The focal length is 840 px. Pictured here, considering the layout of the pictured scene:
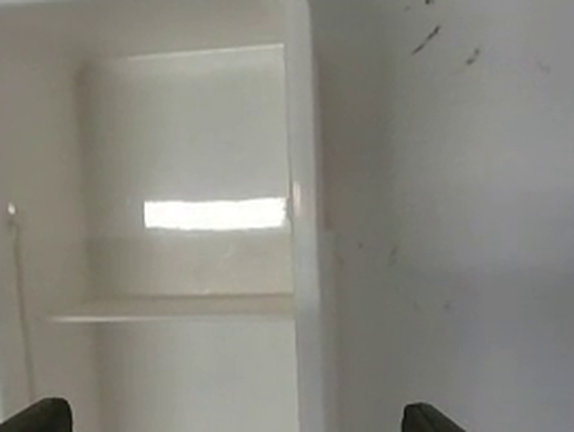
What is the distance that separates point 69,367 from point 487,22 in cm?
16.7

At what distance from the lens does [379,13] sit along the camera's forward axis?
26.0cm

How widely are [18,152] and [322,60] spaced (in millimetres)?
96

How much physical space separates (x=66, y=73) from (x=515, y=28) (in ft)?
0.455

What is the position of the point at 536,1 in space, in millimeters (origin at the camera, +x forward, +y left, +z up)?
(251, -72, 61)

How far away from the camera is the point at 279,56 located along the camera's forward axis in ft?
0.865

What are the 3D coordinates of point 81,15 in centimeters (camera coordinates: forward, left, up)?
(23.2, 5.6, 5.4)

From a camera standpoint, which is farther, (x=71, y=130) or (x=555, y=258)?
(x=71, y=130)

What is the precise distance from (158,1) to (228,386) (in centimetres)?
12.4

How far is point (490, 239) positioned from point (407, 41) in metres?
0.065

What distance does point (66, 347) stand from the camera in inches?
10.38

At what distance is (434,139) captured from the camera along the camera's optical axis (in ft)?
0.850

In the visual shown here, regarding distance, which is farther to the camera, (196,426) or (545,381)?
(196,426)

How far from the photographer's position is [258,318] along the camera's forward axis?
24.8 centimetres

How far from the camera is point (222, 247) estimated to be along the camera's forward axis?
0.272 metres

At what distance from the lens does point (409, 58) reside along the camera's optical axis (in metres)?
0.259

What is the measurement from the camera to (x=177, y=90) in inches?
10.70

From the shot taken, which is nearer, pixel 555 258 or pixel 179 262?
pixel 555 258

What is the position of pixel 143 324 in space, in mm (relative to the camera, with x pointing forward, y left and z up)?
(279, 48, -37)

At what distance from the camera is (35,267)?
249 mm

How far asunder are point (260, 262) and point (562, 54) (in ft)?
0.359
